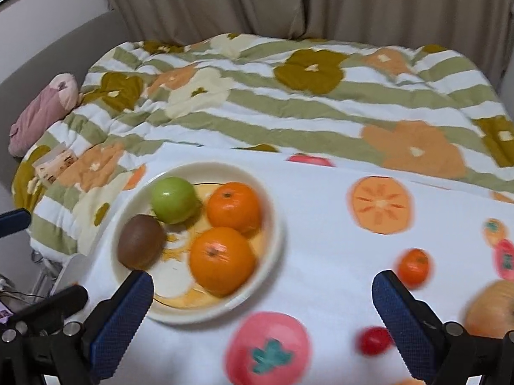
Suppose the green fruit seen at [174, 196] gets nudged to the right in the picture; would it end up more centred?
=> yes
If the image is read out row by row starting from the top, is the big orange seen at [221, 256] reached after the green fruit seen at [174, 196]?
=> yes
